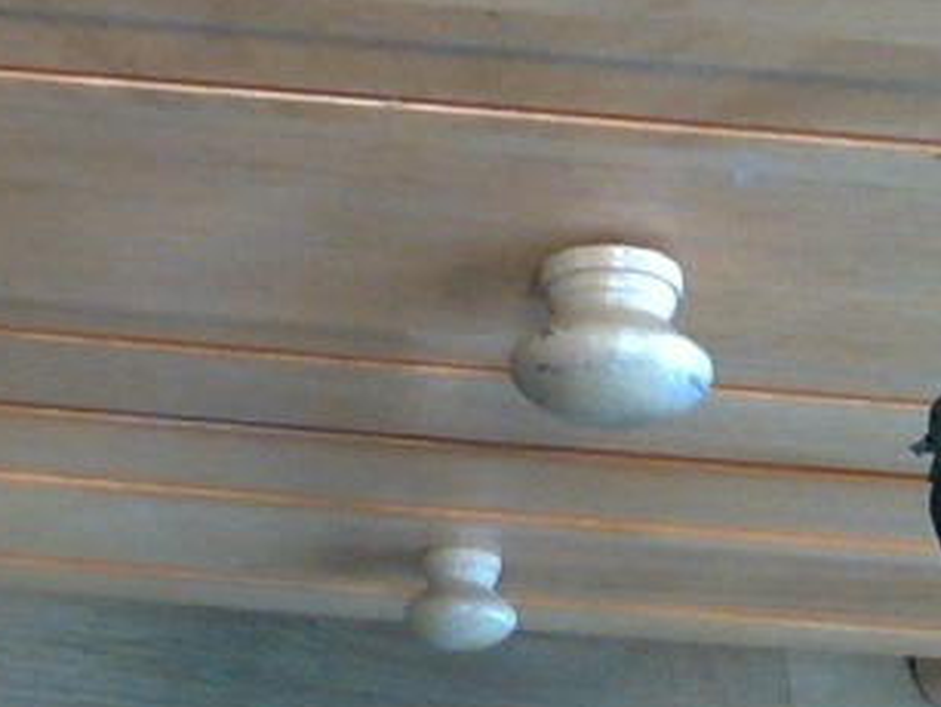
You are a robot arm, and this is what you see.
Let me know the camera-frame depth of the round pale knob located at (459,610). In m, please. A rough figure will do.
Depth: 0.27 m.

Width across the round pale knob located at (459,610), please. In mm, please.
Somewhere near 21 mm.

